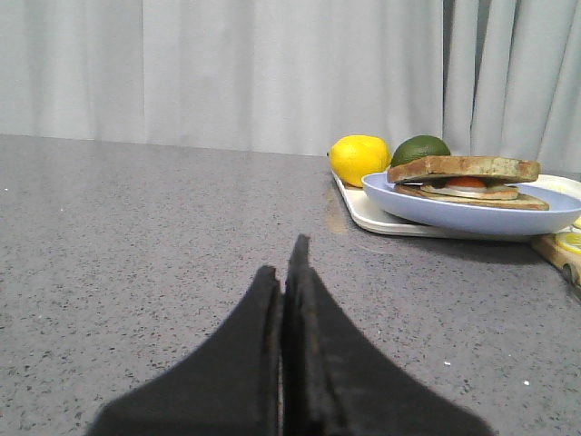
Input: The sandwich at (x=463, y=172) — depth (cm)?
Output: 44.8
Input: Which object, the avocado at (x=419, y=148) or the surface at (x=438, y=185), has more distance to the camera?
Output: avocado at (x=419, y=148)
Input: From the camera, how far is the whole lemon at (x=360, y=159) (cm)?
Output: 58.1
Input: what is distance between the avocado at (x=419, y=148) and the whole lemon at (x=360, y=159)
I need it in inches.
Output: 4.3
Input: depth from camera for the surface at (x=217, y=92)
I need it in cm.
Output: 76.4
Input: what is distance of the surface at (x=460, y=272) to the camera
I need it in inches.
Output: 15.3
